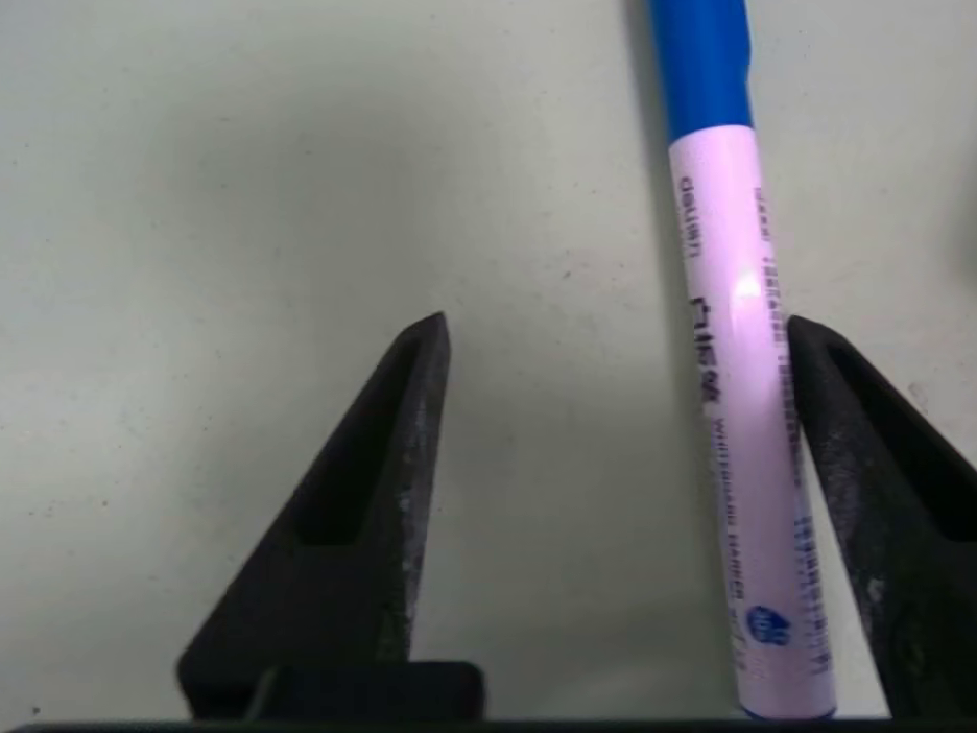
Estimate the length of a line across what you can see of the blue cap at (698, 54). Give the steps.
Physical span: about 1.5 cm
Opposite edges: (659, 61), (749, 47)
Apparent span = sqrt((749 - 659)^2 + (61 - 47)^2) = 91 px
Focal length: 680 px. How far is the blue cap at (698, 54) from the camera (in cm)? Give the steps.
Depth = focal length * physical span / apparent span = 680 * 1.5 / 91 = 11.2 cm
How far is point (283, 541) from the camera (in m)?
0.08
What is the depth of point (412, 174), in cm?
12.5
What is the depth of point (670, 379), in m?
0.12
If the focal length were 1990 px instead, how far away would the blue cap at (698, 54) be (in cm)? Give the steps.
Depth = focal length * physical span / apparent span = 1990 * 1.5 / 91 = 32.8 cm
